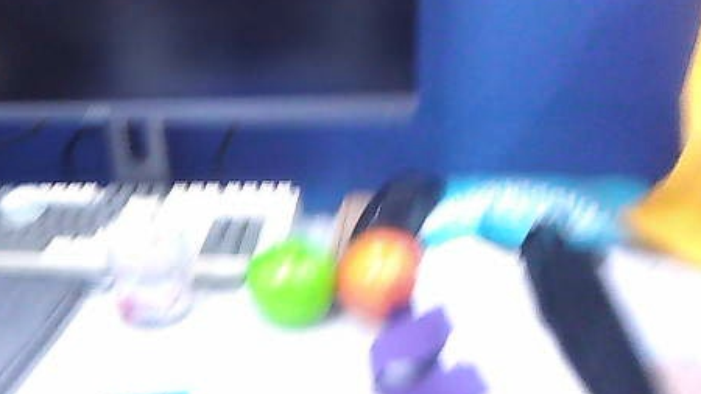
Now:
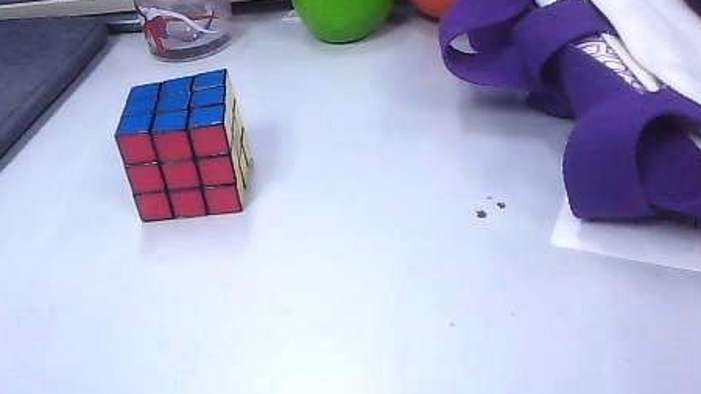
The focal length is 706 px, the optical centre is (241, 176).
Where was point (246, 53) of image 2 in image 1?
[205, 325]
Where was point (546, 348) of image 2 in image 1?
out of view
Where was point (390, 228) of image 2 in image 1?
out of view
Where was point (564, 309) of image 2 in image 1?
out of view
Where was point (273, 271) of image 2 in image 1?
out of view
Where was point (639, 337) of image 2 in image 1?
out of view
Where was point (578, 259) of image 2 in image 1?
out of view
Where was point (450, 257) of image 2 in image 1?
out of view
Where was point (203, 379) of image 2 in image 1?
out of view
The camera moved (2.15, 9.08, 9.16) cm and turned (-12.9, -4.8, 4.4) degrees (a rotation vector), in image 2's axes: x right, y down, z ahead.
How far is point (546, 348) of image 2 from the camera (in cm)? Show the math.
In image 1: out of view, so can't triangulate
Depth by eye ≈ 27.2 cm
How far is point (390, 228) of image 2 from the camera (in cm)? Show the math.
In image 1: out of view, so can't triangulate
Depth by eye ≈ 34.8 cm
